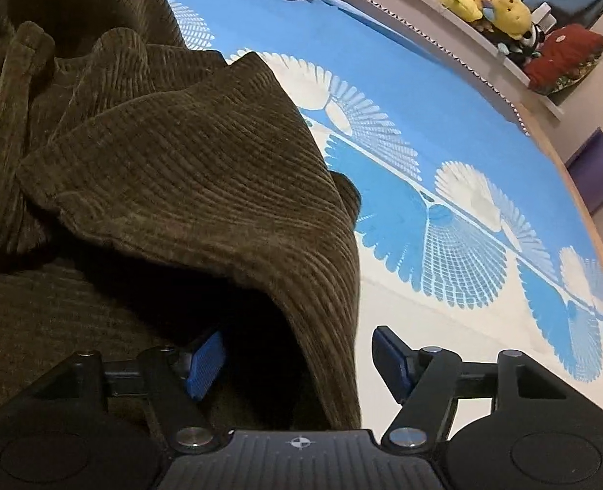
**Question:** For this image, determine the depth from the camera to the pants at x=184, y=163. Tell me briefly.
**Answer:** 7.0 inches or so.

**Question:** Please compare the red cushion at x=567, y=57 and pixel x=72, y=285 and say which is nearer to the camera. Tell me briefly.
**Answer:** Pretty sure it's pixel x=72, y=285.

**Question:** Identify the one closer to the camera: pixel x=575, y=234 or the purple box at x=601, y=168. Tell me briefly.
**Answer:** Pixel x=575, y=234 is in front.

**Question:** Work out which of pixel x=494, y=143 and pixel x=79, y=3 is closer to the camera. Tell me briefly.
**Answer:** Pixel x=79, y=3 is in front.

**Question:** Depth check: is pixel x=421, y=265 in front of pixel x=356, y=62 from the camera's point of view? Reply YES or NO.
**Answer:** YES

